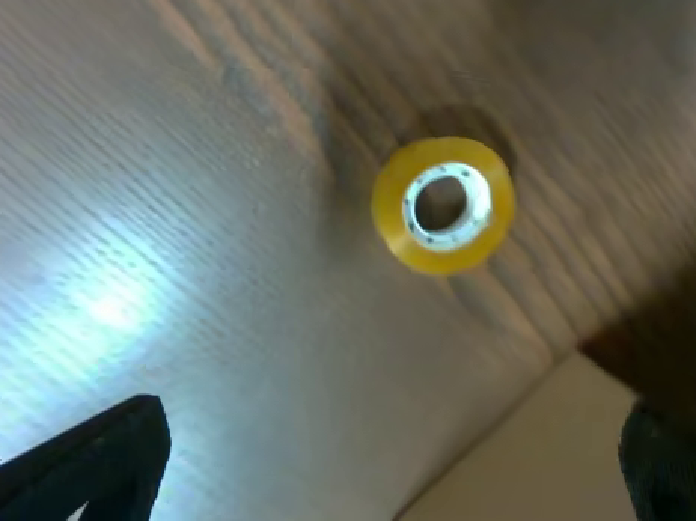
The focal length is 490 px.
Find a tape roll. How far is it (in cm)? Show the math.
Position in the image: (445, 250)
Edge pixels: (372, 206), (514, 206)
Span in the image = 514 - 372 = 142 px
Actual span ≈ 5.7 cm
Distance from the camera = focal length * actual span / span in the image = 490 * 5.7 / 142 = 19.7 cm
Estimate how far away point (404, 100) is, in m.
0.197
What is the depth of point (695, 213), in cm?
23.5
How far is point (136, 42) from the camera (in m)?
0.176
